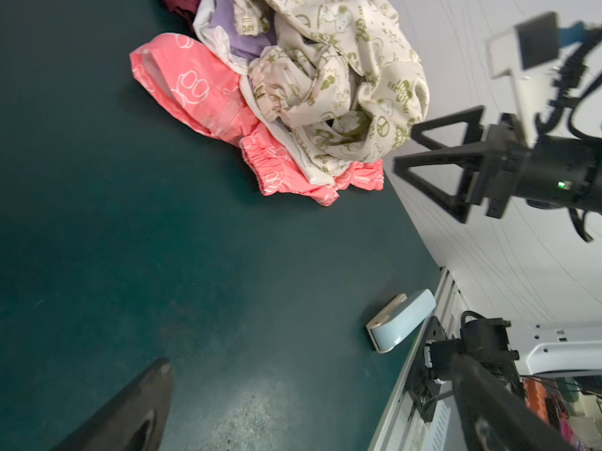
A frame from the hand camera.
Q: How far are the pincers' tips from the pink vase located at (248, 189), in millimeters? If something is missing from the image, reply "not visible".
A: not visible
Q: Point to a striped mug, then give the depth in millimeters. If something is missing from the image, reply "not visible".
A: not visible
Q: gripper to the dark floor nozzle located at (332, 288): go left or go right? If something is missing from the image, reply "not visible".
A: not visible
Q: cream cloth visible?
A: Yes.
